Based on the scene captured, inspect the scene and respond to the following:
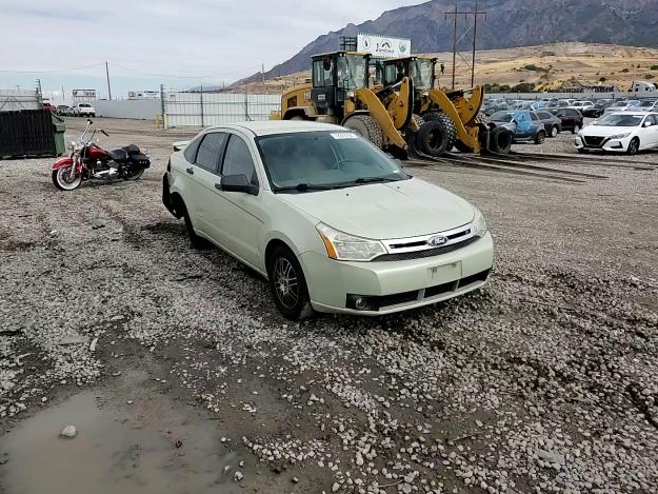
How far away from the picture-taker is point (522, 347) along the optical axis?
13.8ft

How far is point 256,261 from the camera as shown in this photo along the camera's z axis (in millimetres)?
5071

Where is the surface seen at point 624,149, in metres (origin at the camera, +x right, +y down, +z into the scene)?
(9.79, -3.24, 18.45)

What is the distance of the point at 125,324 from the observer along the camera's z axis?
185 inches

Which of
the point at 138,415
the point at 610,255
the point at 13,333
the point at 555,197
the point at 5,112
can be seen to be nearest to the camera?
the point at 138,415

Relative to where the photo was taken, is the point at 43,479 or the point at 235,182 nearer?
the point at 43,479

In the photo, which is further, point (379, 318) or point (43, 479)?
point (379, 318)

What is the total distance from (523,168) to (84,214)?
1093 cm

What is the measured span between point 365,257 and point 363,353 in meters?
0.71

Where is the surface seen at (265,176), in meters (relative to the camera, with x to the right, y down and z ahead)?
(-0.57, -0.64, 5.07)

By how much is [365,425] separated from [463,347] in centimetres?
124

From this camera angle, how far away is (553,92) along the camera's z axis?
72.0m

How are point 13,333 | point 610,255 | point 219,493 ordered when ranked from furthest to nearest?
1. point 610,255
2. point 13,333
3. point 219,493

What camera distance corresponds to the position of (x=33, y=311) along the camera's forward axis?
4.99 m

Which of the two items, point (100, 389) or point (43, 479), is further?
point (100, 389)

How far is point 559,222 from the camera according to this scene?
835 cm

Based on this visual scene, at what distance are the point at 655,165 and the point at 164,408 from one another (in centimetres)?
1636

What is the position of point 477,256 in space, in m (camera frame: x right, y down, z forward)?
(1.20, 0.08, 4.51)

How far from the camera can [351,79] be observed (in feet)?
55.7

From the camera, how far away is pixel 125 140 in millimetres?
27463

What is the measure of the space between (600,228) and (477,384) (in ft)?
17.4

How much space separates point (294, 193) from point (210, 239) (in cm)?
169

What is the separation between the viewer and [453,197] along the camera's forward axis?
5.12 meters
